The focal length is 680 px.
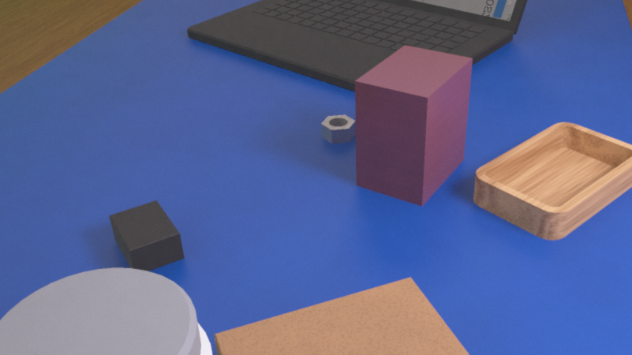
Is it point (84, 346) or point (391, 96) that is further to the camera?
point (391, 96)

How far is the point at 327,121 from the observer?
58.5 cm

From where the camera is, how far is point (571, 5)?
2.789 ft

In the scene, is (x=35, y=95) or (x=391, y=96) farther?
(x=35, y=95)

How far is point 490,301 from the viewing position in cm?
40.8

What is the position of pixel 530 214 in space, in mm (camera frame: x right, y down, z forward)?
(145, 25, 457)

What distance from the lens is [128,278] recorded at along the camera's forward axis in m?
0.245

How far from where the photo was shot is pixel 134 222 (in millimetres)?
456

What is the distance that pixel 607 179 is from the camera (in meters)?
0.474

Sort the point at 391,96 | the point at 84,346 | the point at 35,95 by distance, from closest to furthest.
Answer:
the point at 84,346 < the point at 391,96 < the point at 35,95

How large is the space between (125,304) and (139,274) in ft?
0.051

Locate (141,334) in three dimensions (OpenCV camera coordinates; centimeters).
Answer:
(-5.7, 5.1, 22.1)

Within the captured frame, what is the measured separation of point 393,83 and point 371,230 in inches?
4.08

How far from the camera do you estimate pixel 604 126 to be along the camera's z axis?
58.5 cm

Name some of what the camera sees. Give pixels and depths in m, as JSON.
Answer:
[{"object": "tray", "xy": [557, 179], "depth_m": 0.512}, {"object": "block", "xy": [147, 237], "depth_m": 0.441}, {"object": "laptop", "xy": [369, 23], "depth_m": 0.788}]

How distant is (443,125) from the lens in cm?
48.8

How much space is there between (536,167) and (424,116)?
12.6cm

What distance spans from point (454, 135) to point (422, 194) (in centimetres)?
5.8
